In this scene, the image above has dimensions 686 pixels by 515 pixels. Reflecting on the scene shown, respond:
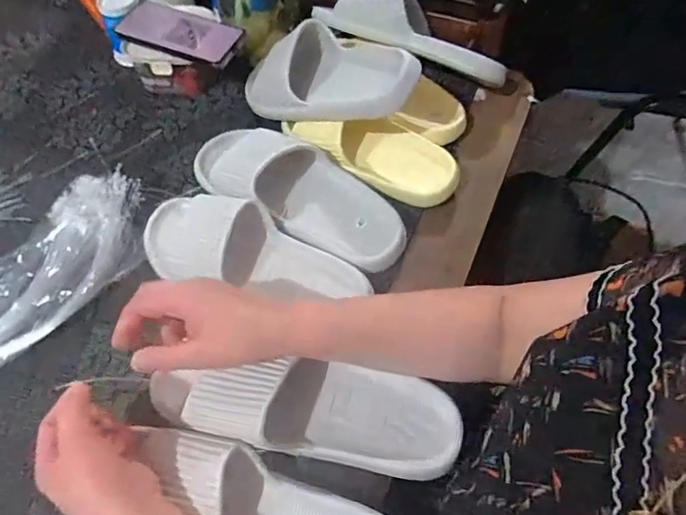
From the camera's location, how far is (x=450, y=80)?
27.12 inches

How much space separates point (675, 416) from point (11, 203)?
689 mm

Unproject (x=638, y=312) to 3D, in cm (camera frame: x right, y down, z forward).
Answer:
(16.0, 3.0, 28.0)

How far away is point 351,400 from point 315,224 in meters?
0.195

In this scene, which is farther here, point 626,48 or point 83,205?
point 626,48

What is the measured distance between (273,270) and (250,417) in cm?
16.4

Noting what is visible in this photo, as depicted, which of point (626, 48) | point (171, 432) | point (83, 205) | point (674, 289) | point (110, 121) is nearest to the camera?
point (674, 289)

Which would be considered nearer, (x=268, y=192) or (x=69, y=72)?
(x=268, y=192)

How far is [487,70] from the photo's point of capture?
0.624 m

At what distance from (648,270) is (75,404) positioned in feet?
1.342

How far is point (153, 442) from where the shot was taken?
0.426 meters

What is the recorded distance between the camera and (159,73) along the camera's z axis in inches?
26.33

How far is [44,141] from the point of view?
0.684 metres

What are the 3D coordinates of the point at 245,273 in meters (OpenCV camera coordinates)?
(-0.101, 0.017, 0.537)

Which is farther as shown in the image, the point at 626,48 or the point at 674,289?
the point at 626,48

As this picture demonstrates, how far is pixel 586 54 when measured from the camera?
2.959 feet

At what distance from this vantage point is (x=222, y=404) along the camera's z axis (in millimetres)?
436

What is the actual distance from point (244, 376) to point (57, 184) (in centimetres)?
37.9

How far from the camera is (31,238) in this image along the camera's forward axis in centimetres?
57.1

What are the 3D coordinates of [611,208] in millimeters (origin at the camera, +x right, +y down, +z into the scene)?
(402, -73, 772)

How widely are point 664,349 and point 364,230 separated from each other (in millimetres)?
330

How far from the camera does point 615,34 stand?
861 mm

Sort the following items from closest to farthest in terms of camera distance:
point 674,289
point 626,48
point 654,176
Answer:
point 674,289, point 626,48, point 654,176
